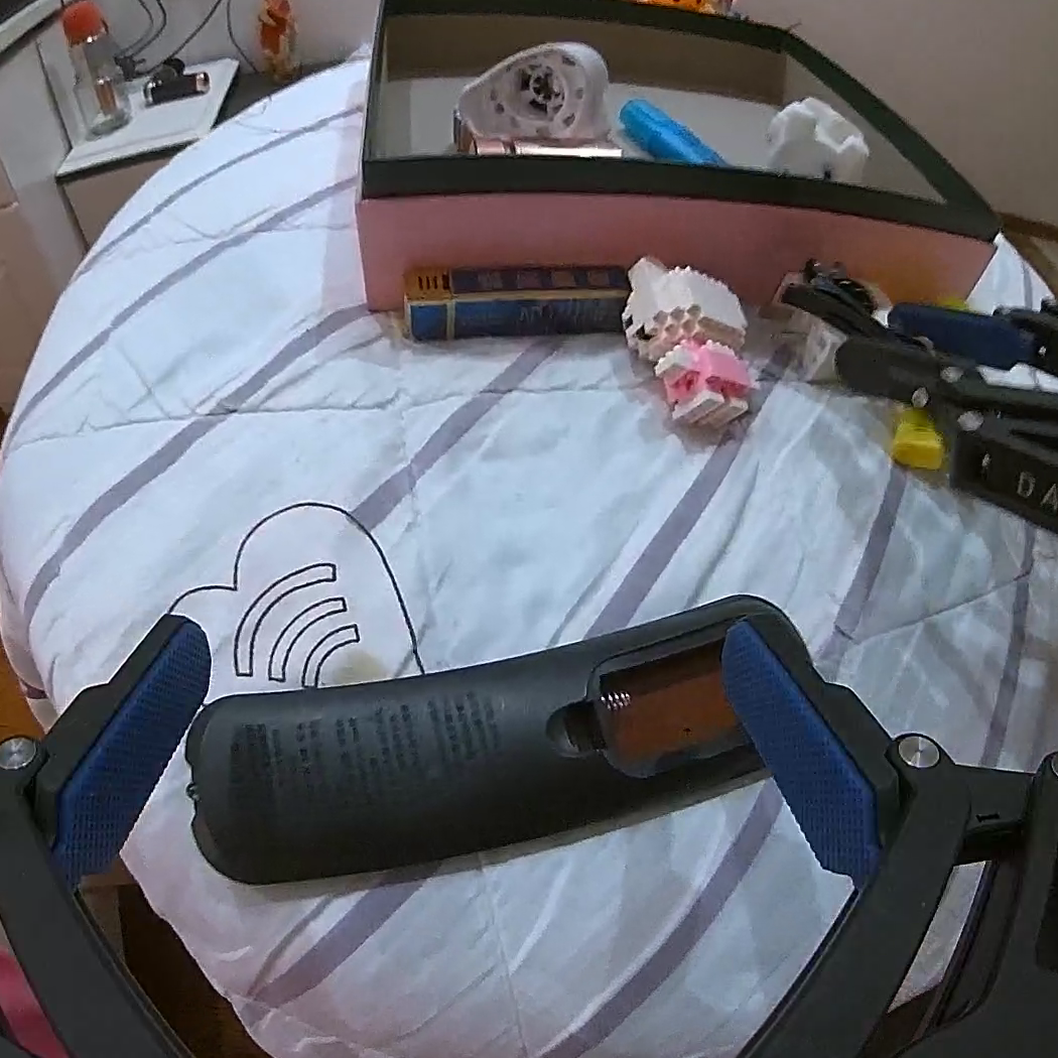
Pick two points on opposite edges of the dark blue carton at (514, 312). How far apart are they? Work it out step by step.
True size ≈ 2.3 cm
Opposite edges: (514, 268), (515, 337)
Apparent size = √((515 - 514)² + (337 - 268)²) = 69 px
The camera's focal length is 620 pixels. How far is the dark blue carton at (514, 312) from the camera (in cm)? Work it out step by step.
Distance = focal length × true size / apparent size = 620 × 2.3 / 69 = 20.7 cm
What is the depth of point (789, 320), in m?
0.21
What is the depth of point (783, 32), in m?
0.32
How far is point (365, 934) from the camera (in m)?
0.10
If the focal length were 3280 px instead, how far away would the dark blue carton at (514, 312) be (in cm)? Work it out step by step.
Distance = focal length × true size / apparent size = 3280 × 2.3 / 69 = 109.3 cm
